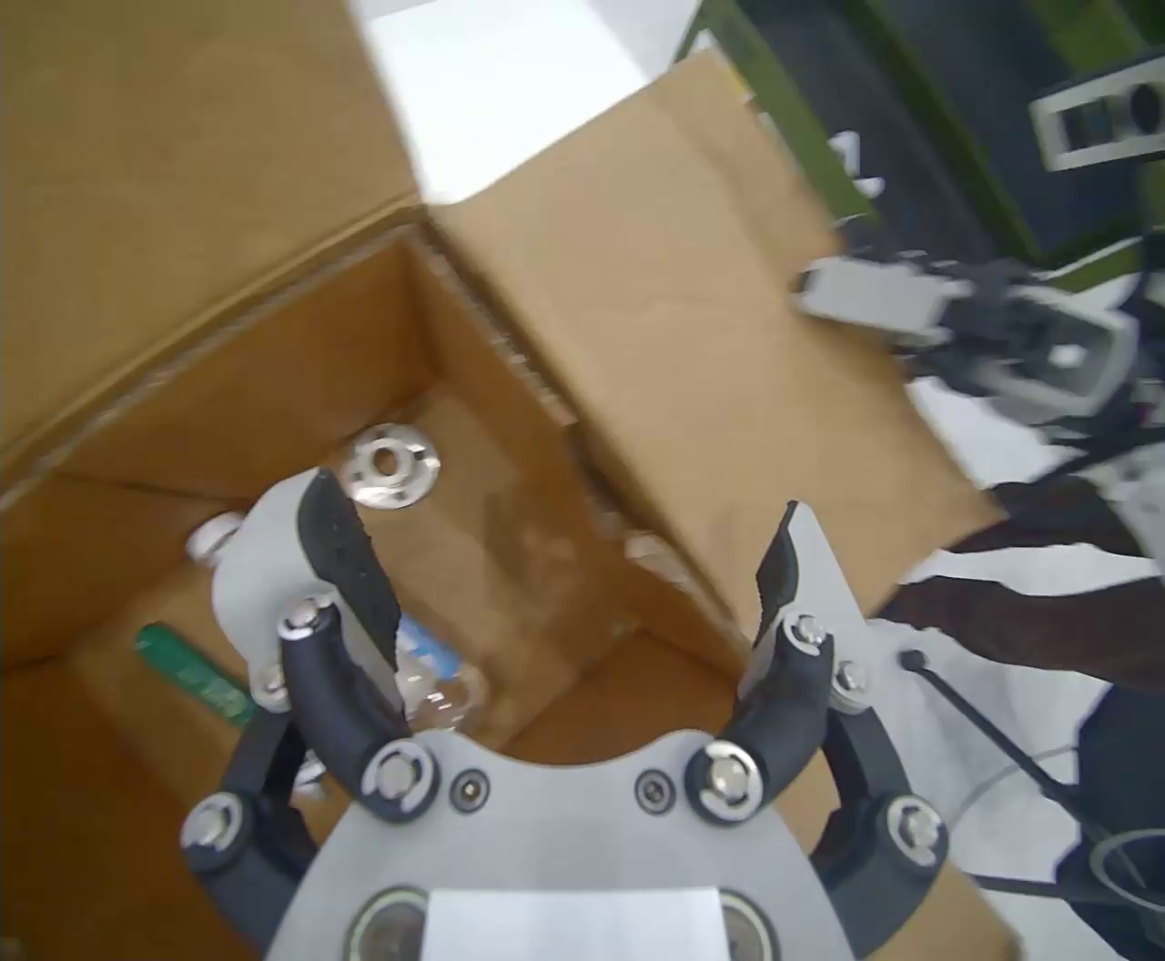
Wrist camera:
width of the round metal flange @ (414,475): 5.5 centimeters
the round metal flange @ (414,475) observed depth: 28.9 centimeters
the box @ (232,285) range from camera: 13.9 centimeters
